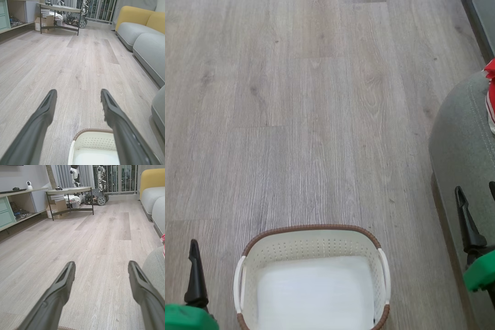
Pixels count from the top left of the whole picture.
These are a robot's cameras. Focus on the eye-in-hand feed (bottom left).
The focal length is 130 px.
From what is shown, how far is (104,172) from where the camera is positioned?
10.365 feet

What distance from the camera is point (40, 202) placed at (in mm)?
2364

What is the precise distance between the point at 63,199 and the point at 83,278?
198.3 centimetres

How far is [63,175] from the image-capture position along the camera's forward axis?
365.0 centimetres

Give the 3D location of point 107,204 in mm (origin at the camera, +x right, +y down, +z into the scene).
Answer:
(623, -1039, 3190)

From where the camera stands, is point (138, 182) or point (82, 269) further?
point (138, 182)

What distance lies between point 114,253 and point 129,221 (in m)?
0.936

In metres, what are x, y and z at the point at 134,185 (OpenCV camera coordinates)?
(1.464, -1.736, 3.545)

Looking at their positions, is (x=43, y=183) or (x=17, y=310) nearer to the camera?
(x=17, y=310)

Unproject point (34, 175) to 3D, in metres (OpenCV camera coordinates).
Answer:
(-0.957, -1.459, 2.782)

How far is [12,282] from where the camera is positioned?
101.8cm

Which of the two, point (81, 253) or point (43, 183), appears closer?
point (81, 253)

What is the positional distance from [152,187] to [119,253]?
212.2cm

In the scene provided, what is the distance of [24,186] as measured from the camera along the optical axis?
253.6cm

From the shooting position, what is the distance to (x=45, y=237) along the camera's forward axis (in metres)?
1.748

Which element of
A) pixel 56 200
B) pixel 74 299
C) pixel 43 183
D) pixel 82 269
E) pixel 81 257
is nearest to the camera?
pixel 74 299

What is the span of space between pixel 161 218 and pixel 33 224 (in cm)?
197.1

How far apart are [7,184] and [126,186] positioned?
9.600 ft

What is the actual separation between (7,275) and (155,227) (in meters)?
1.595

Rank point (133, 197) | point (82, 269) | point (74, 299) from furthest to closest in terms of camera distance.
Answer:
point (133, 197) > point (82, 269) > point (74, 299)

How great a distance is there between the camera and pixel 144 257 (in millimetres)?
1030

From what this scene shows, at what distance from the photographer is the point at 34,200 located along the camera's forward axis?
7.323 ft

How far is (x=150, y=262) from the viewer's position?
452mm
